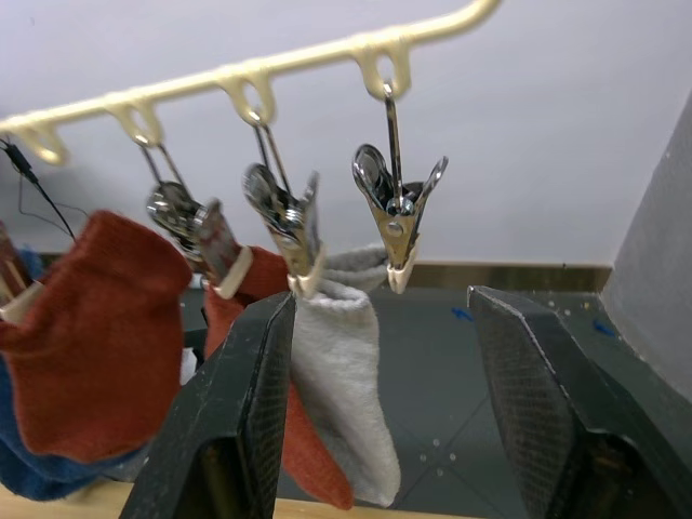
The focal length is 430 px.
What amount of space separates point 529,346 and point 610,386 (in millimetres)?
13

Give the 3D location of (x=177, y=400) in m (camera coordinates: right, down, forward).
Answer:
(-0.026, 0.023, 0.066)

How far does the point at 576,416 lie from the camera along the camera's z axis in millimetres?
61

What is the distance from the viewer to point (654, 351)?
92.0cm

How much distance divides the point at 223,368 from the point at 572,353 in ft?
0.19

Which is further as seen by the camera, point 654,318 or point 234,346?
point 654,318

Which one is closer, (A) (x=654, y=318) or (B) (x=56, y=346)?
(B) (x=56, y=346)

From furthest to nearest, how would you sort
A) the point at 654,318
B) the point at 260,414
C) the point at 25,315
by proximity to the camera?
1. the point at 654,318
2. the point at 25,315
3. the point at 260,414

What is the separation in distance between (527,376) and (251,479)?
1.95 inches

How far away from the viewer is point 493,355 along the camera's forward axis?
9.4 centimetres

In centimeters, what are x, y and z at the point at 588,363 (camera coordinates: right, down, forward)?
(4.0, 1.8, 6.9)

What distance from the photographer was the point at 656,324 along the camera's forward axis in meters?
0.90

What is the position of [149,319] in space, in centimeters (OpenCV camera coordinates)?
(-9.7, 3.2, 21.0)

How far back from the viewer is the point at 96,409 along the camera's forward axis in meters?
0.21

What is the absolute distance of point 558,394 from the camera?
0.07m

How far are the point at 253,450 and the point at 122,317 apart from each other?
0.531 ft

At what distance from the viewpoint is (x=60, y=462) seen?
9.25 inches

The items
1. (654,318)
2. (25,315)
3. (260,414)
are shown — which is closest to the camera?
(260,414)

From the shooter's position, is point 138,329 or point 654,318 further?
point 654,318

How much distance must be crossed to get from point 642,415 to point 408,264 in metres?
0.12

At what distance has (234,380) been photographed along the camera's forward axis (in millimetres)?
68

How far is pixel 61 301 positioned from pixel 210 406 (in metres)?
0.15

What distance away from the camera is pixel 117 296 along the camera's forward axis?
0.627 feet
